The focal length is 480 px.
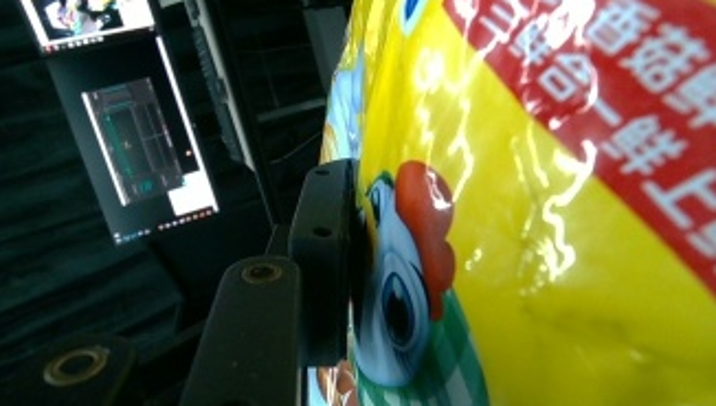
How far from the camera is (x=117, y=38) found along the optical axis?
1578mm

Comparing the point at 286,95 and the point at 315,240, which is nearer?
the point at 315,240

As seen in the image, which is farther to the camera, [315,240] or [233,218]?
[233,218]

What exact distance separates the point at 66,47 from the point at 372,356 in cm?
182.3

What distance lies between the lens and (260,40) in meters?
1.975

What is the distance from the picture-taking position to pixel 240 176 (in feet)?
6.135

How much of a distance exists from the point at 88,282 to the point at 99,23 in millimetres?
1117

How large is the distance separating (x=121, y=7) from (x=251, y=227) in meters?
0.850

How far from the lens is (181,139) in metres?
1.687

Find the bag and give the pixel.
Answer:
(569, 244)

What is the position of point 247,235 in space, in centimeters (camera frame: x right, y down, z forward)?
(-42.0, 12.5, 183.3)

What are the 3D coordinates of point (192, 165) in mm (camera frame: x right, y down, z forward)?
(-585, -132, 1709)

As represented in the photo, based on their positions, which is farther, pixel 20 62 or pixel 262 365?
pixel 20 62

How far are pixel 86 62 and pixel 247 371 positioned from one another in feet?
5.972

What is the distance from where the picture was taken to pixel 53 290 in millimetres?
2065

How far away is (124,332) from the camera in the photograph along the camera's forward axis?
2.156 m

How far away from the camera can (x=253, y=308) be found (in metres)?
0.074

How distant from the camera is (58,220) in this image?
2023 millimetres
